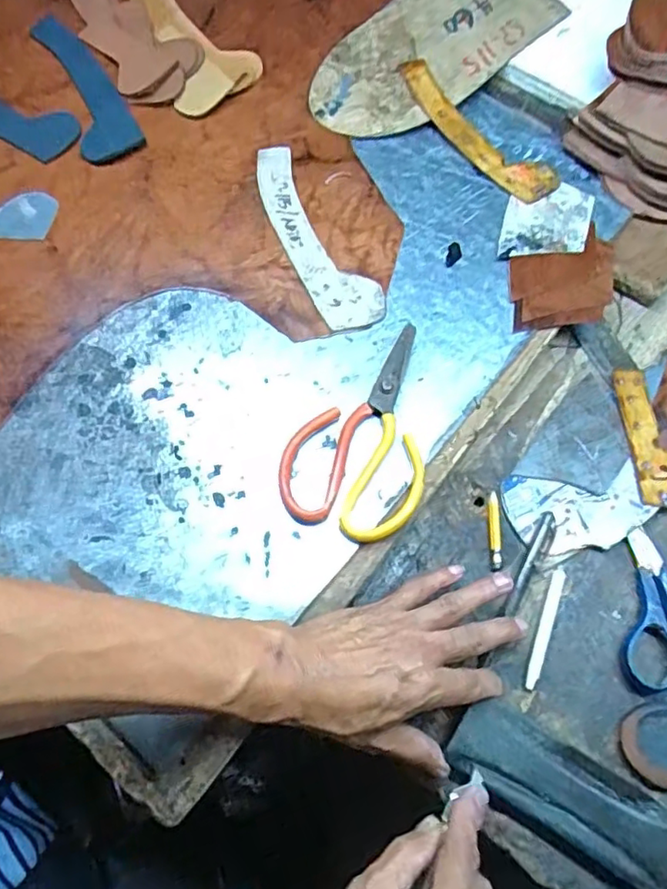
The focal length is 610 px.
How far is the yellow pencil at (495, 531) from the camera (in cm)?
46.2
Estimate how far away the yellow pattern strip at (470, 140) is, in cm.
59.1
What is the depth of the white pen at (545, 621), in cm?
43.6
